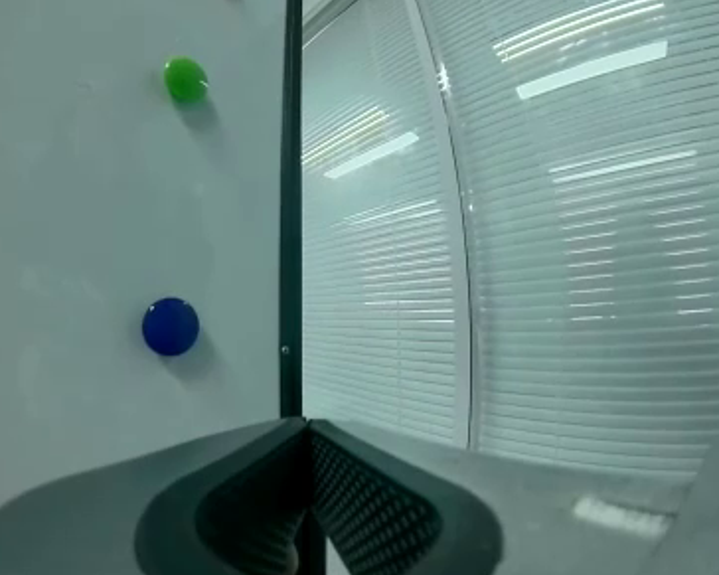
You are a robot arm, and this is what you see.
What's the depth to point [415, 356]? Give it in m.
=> Depth: 0.639 metres.
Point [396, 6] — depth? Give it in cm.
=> It's 62.3 centimetres away.
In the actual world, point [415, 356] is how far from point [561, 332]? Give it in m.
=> roughly 0.286 metres
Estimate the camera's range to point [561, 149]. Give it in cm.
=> It's 45.0 centimetres away.
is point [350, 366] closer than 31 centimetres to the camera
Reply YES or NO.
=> NO
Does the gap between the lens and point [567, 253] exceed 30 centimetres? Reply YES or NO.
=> YES
